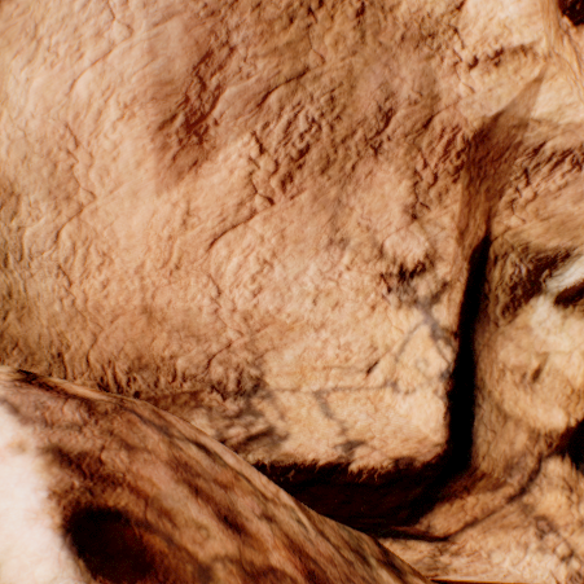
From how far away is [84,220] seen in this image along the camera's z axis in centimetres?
256

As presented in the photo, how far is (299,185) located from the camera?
8.22 ft

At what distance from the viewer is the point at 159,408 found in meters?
2.98

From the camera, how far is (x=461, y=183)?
2796 mm

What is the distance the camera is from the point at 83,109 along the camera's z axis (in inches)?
93.0

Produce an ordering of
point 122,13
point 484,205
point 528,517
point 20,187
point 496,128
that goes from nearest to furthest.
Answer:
point 122,13
point 20,187
point 496,128
point 484,205
point 528,517

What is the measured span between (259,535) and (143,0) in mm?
3020

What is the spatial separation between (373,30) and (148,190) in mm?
1656

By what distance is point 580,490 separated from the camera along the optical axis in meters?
3.40

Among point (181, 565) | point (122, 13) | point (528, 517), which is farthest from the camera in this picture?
point (528, 517)

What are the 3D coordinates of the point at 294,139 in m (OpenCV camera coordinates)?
(0.02, -0.90, 2.47)

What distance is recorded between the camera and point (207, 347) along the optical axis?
268 centimetres

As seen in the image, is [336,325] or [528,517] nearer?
[336,325]

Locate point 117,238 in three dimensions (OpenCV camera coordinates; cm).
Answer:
(-104, -31, 254)

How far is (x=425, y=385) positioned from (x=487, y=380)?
2.30 feet

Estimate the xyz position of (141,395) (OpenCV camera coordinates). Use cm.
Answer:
(-103, 72, 291)

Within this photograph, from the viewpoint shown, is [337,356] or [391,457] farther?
[391,457]

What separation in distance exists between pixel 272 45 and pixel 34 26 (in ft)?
4.15

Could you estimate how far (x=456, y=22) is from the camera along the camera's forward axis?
2.75 metres

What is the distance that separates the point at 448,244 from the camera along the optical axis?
9.20 feet

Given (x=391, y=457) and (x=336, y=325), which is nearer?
(x=336, y=325)

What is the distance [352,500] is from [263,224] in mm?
2178

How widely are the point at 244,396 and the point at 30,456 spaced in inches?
47.4
